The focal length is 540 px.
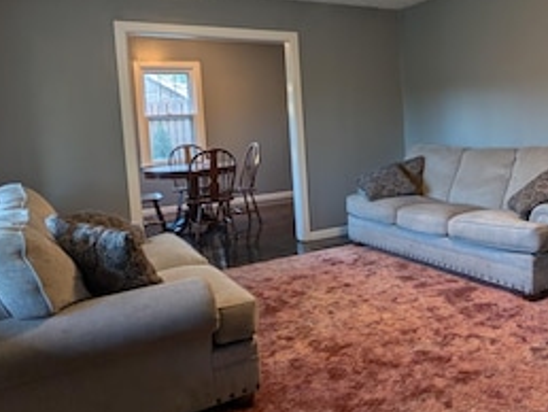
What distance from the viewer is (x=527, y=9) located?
4008 mm

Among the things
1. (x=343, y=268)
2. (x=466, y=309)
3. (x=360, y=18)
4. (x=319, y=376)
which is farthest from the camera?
(x=360, y=18)

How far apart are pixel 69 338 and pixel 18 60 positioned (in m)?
3.04

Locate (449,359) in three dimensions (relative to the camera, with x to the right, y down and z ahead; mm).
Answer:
(877, 747, 2604)

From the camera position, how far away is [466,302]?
3.29 meters

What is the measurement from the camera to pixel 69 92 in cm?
455

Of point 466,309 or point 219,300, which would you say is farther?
point 466,309

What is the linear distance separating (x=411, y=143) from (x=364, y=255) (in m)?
1.76

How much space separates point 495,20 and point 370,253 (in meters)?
2.32

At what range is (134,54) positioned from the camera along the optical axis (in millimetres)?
7202

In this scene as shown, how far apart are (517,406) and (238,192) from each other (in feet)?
16.0

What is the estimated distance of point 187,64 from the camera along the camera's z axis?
24.6 ft

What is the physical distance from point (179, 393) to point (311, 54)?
3.79m

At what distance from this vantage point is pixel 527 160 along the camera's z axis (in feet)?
12.9

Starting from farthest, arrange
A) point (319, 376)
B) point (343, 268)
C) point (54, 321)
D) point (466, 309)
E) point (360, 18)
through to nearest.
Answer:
point (360, 18)
point (343, 268)
point (466, 309)
point (319, 376)
point (54, 321)

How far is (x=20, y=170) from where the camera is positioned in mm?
4513

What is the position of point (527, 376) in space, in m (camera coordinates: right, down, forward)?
(1.16, 0.77, 2.35)

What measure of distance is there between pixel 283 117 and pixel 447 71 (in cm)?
347

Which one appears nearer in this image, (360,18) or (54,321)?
(54,321)

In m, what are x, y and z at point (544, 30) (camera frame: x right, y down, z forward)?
(2.17, -1.40, 3.89)

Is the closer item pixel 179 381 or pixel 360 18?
pixel 179 381

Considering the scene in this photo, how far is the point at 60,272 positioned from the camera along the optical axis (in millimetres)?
2214

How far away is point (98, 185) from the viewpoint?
4731mm
